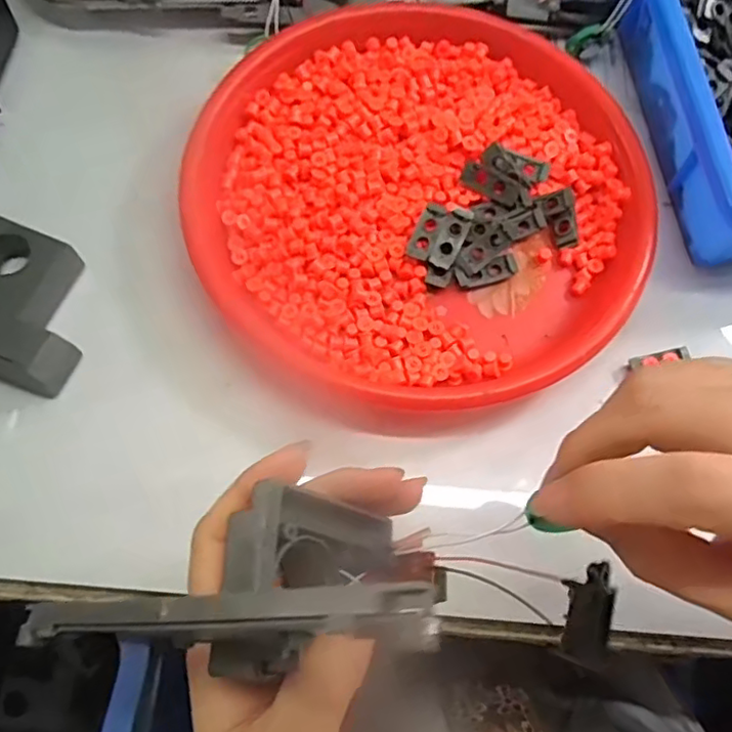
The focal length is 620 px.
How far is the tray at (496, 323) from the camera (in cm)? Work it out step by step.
Edge pixels: (178, 206), (657, 206)
Real span: about 27.0 cm
Span in the image = 657 - 178 = 479 px
Depth = focal length * real span / span in the image = 620 * 27.0 / 479 = 34.9 cm
